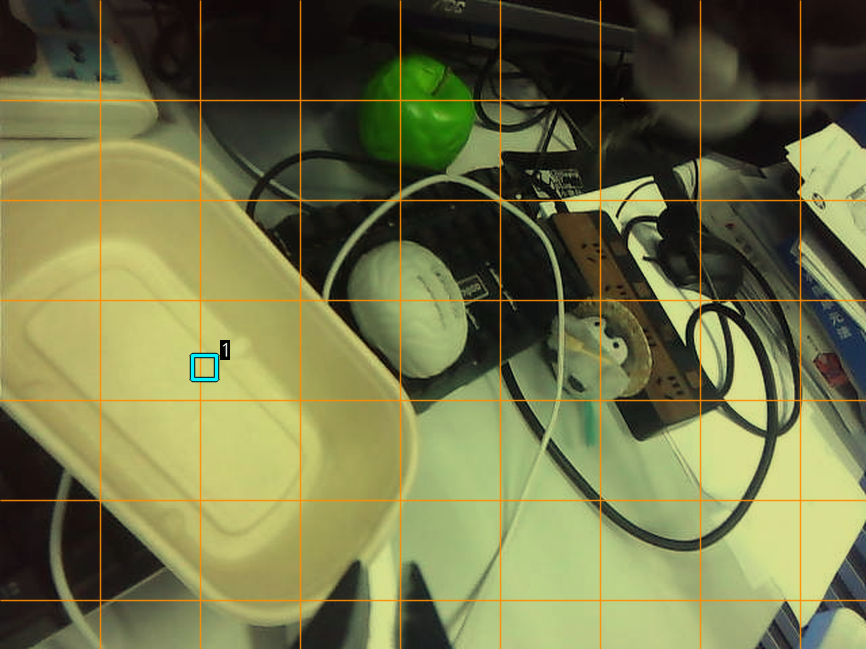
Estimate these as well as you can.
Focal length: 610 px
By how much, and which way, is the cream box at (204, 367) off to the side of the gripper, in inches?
For the cream box at (204, 367): 3.8 inches left.
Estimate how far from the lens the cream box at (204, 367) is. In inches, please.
That's 10.5 inches.
